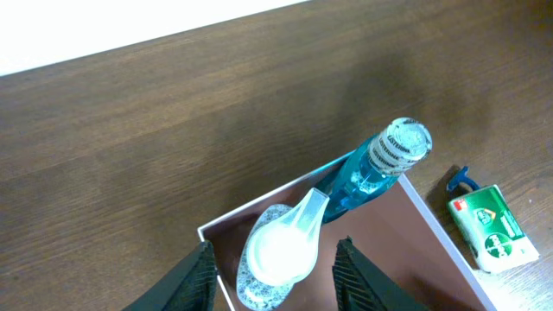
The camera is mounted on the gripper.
Where along the depth axis is pixel (x=444, y=248), counting from the camera in inches? Reply in plain English. Answer: 9.9 in or so.
How far is pixel (x=414, y=55) from me, looking through this camera in inches? Reply in plain English. Answer: Maybe 17.9 in.
distance pixel (x=444, y=248) and pixel (x=480, y=190)
I need it in inches. Reply in plain English. Answer: That's roughly 5.0 in.
Pixel (x=480, y=190) is further than pixel (x=433, y=223) by how much in inches? Reply in plain English. Answer: It's 3.1 in deeper.
